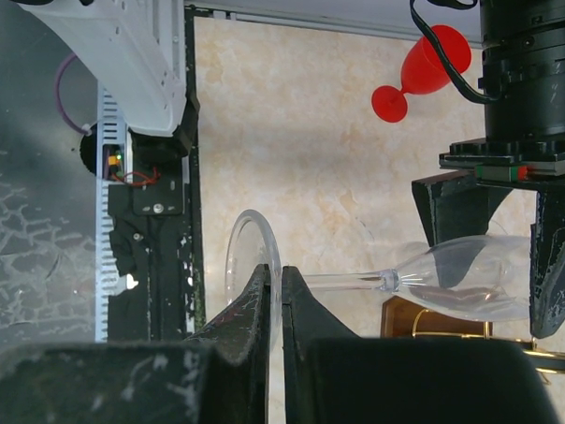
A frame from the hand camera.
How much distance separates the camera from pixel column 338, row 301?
around 23.0 inches
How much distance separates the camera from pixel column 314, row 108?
around 25.1 inches
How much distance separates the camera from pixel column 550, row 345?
around 26.6 inches
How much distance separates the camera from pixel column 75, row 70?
around 21.4 inches
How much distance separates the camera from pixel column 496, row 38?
around 7.9 inches
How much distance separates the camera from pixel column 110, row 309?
around 19.4 inches
